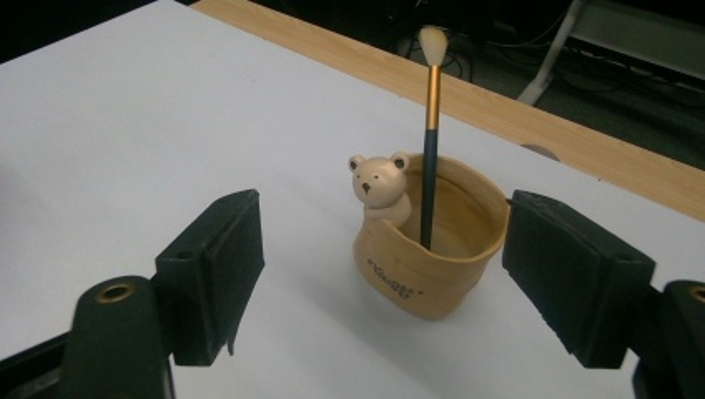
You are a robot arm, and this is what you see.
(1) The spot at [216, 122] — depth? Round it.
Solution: About 36 cm from the camera.
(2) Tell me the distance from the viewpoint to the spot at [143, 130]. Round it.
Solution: I'd estimate 35 cm.
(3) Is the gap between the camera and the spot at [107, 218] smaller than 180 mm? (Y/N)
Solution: N
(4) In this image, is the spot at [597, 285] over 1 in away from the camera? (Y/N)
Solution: Y
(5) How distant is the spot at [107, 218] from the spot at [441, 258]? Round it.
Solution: That's roughly 26 cm.
